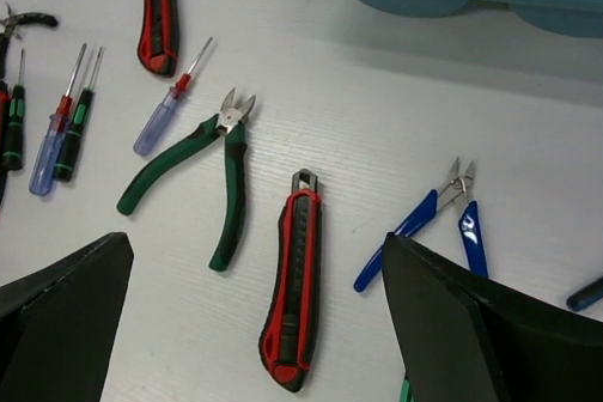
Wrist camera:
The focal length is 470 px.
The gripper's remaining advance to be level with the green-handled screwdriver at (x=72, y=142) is 24 cm.
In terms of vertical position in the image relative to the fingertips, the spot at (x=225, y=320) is further down.
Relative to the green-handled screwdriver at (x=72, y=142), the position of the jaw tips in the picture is lower.
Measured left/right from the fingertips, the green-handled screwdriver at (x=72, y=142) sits 18 cm to the left.
